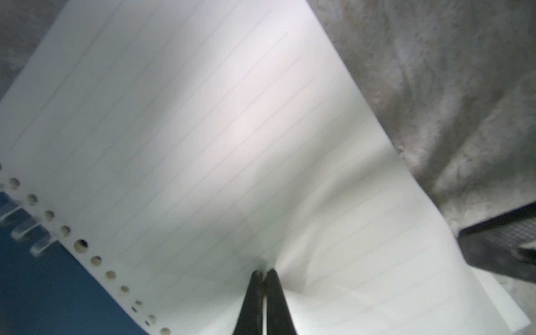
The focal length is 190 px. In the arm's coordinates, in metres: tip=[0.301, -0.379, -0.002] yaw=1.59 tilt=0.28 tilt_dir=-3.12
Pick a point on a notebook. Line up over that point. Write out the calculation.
Notebook: pixel (200, 157)
Spot straight below the gripper: (264, 276)
Offset right in the picture ≈ -0.027 m
Offset up in the picture ≈ 0.058 m
Picture right, in the arm's axes = (cos(yaw), sin(yaw)) = (cos(1.59), sin(1.59)) = (-0.019, 1.000)
Picture up, in the arm's axes = (-sin(yaw), cos(yaw)) = (-1.000, -0.019)
Move = offset right * picture right + offset up * picture up = -0.027 * (-0.019, 1.000) + 0.058 * (-1.000, -0.019) = (-0.057, -0.028) m
New position = tip + move = (0.301, -0.379) + (-0.057, -0.028) = (0.244, -0.407) m
Distance to move = sqrt((-0.057)^2 + (-0.028)^2) = 0.064 m
Lined up before moving (within 0.02 m)? 0.064 >= 0.02, so no
